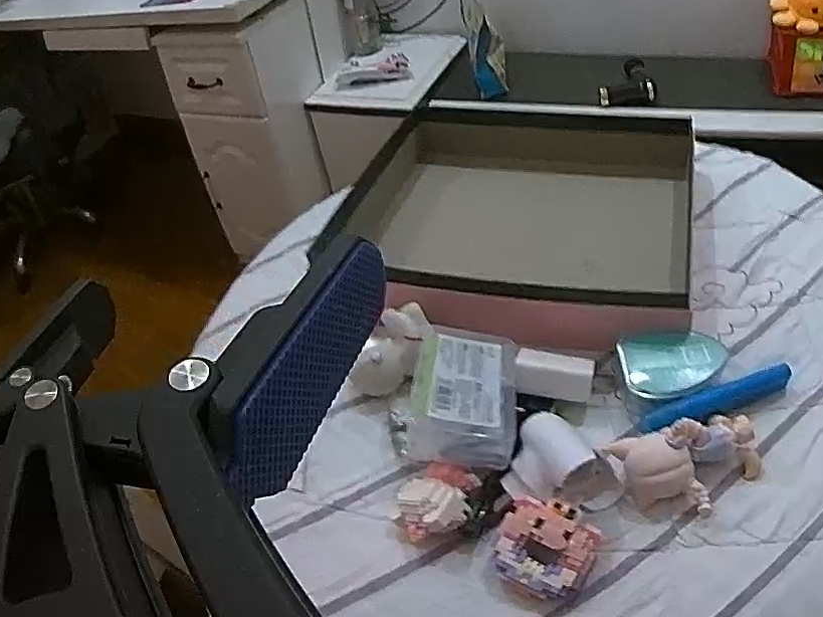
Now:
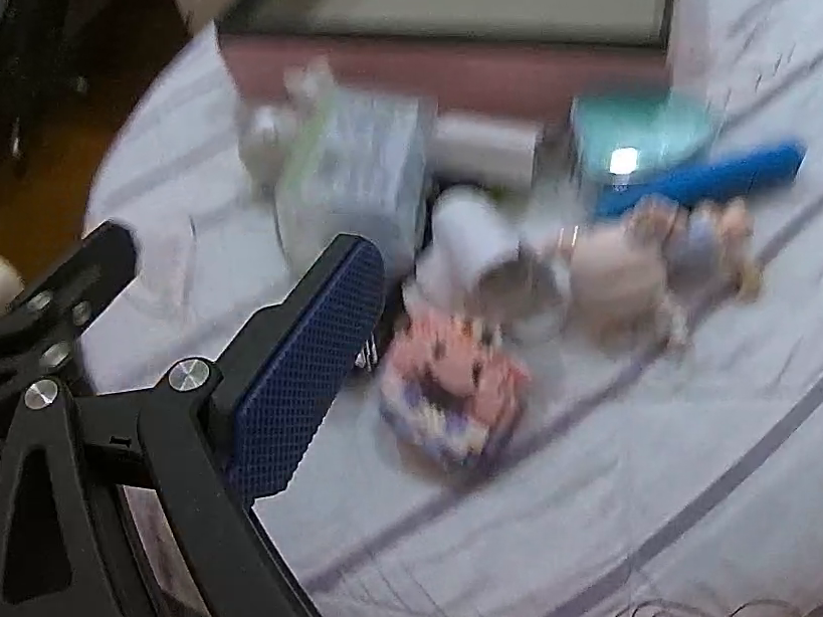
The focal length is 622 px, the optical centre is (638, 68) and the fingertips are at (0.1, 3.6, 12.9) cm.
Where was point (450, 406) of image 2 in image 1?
[547, 559]
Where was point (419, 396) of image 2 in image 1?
[524, 553]
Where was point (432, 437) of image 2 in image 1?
[535, 579]
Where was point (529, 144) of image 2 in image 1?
[587, 373]
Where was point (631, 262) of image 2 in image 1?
[668, 457]
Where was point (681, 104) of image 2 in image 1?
[700, 337]
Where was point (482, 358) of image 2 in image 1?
[570, 526]
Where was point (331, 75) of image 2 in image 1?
[425, 318]
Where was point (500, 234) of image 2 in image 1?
[580, 445]
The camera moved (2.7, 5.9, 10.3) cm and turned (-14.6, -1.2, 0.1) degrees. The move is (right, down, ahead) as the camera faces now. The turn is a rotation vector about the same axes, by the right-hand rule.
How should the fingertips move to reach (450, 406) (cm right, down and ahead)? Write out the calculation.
Same point in image 1: (547, 559)
Lens distortion: significant, but it mostly cancels in the depth
Without the rotation = (547, 559) rotated by (14.6, 1.2, -0.1) degrees = (573, 340)
Shift in x = 573 - 450 = 123 px
Pixels from centre = 573 - 638 = -65 px
Depth = (focal length * move right - pixels from centre * move ahead) / shift = (622 * 2.7 - (-65) * 10.3) / 123 = (1679.4 - (-669.5)) / 123 = 2348.9 / 123 = 19.1 cm
Right of the camera ~ -6.7 cm
Down from the camera ~ 12.1 cm
Offset = (right, down, depth) - fingertips = (-6.7, 12.1, 19.1) - (0.1, 3.6, 12.9) = (-6.8, 8.5, 6.2) cm
Is that point where the fingertips would close? no
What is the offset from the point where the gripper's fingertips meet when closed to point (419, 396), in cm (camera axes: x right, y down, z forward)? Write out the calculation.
Same point in image 1: (524, 553)
Lens distortion: significant, but it mostly cancels in the depth
Without the rotation = (524, 553) rotated by (14.6, 1.2, -0.1) degrees = (553, 336)
Shift in x = 553 - 419 = 134 px
Pixels from centre = 553 - 638 = -85 px
Depth = (focal length * move right - pixels from centre * move ahead) / shift = (622 * 2.7 - (-85) * 10.3) / 134 = (1679.4 - (-875.5)) / 134 = 2554.9 / 134 = 19.1 cm
Right of the camera ~ -7.9 cm
Down from the camera ~ 11.8 cm
Offset = (right, down, depth) - fingertips = (-7.9, 11.8, 19.1) - (0.1, 3.6, 12.9) = (-8.0, 8.2, 6.2) cm
Is that point where the fingertips would close? no
